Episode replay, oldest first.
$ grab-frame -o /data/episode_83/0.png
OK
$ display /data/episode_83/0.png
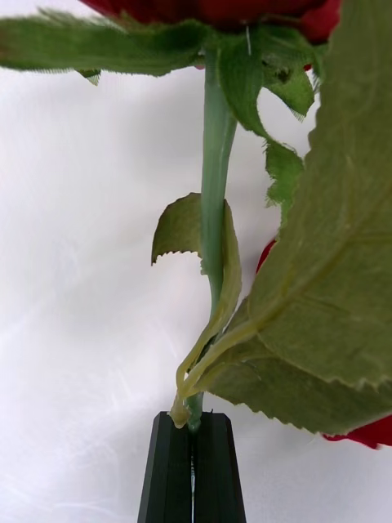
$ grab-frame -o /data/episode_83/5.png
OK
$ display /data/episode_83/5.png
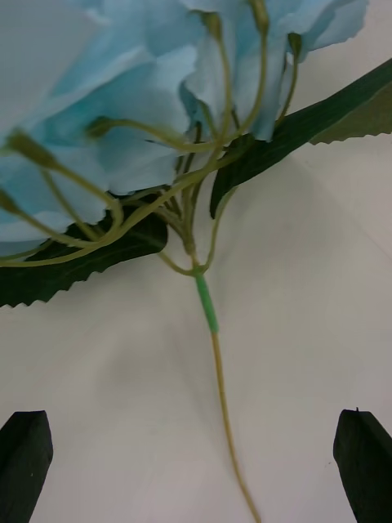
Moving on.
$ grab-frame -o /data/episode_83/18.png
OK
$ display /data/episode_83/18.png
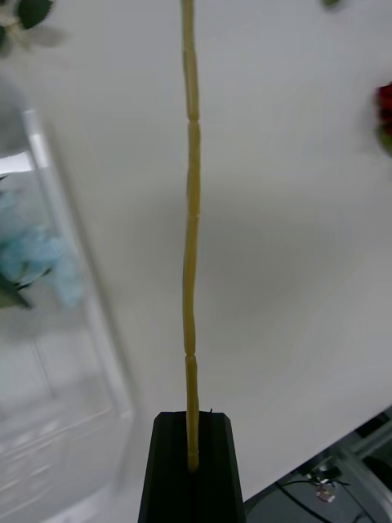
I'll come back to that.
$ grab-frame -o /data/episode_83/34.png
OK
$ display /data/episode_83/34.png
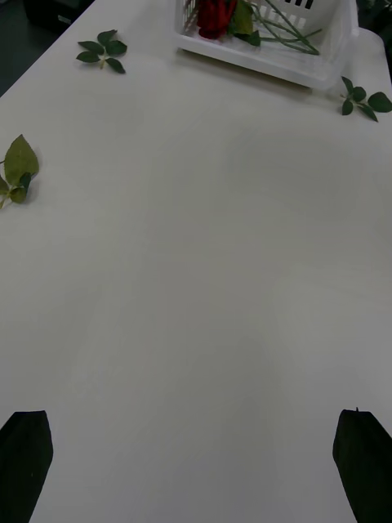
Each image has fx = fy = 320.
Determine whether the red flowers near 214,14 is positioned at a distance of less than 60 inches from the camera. Yes
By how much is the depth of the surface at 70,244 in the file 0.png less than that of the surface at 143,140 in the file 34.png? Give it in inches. 15.7 inches
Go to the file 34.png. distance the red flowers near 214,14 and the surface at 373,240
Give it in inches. Approximately 22.3 inches
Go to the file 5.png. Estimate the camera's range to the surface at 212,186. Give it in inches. Approximately 5.8 inches
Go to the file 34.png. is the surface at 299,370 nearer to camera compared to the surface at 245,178 Yes
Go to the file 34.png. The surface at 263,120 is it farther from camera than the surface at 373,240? Yes
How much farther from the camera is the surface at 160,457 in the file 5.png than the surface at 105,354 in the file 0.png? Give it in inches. 1.3 inches
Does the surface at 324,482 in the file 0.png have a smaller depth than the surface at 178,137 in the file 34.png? Yes
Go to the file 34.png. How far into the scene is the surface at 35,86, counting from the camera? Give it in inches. Approximately 21.5 inches
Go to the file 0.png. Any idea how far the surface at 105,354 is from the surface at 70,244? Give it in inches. Approximately 1.8 inches
